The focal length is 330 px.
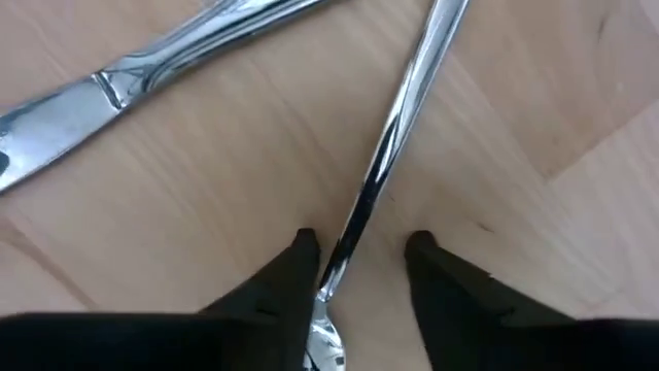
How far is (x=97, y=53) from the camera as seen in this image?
79 millimetres

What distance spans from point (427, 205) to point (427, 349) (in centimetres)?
3.8

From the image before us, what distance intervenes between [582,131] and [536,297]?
48 millimetres

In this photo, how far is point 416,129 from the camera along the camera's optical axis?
3.35 inches

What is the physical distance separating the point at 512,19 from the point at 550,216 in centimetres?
5.3

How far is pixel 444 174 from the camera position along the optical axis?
0.288ft

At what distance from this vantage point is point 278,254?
9.2 centimetres

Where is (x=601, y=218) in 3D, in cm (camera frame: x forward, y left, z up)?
(9.1, -7.5, -0.9)

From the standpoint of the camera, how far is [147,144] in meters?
0.084

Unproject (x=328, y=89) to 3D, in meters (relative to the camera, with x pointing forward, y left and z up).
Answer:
(0.082, 0.001, 0.024)

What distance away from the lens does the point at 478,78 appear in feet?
0.270

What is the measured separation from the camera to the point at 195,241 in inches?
3.56

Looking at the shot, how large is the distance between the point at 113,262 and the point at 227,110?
0.053m

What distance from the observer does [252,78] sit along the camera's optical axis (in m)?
0.081

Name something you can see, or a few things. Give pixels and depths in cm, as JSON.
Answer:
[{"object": "handle", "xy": [344, 254], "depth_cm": 9.2}, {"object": "table knife", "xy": [103, 88], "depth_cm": 8.3}]
